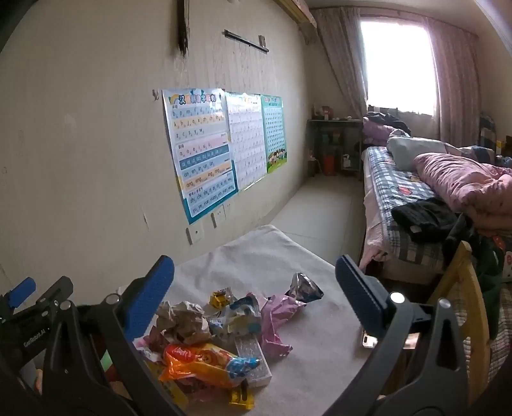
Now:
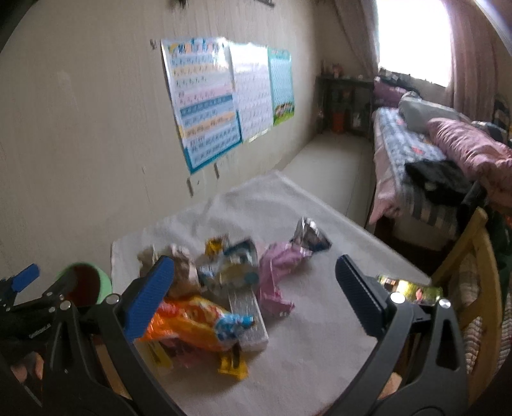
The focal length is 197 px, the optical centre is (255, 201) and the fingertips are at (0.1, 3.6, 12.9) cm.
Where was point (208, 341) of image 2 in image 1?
[221, 379]
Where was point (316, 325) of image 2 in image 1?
[312, 363]
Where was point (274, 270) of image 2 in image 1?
[273, 319]
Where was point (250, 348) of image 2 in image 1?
[256, 384]
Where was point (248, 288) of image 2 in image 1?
[251, 335]
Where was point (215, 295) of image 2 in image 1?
[223, 342]
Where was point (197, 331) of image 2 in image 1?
[212, 371]
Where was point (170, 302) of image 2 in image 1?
[185, 349]
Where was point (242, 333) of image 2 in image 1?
[249, 372]
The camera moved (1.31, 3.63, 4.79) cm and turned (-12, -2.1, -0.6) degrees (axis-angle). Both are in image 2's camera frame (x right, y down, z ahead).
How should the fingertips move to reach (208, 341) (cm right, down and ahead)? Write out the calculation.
Match in image 1: (221, 379)
Lens distortion: too large to triangulate
Estimated depth ≈ 18.2 cm
Right of the camera ≈ -5.4 cm
Down from the camera ≈ 16.3 cm
From the fingertips = (right, down, depth) − fingertips = (-5.4, 16.3, 18.2) − (0.1, 3.6, 12.9) = (-5.5, 12.7, 5.3) cm
If I closed now, would that point be between the fingertips? no
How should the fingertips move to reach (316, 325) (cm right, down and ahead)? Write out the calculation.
Match in image 1: (312, 363)
Lens distortion: too large to triangulate
Estimated depth ≈ 24.5 cm
Right of the camera ≈ 9.2 cm
Down from the camera ≈ 18.9 cm
From the fingertips = (right, down, depth) − fingertips = (9.2, 18.9, 24.5) − (0.1, 3.6, 12.9) = (9.1, 15.3, 11.6) cm
If I closed now, would that point be between the fingertips? no
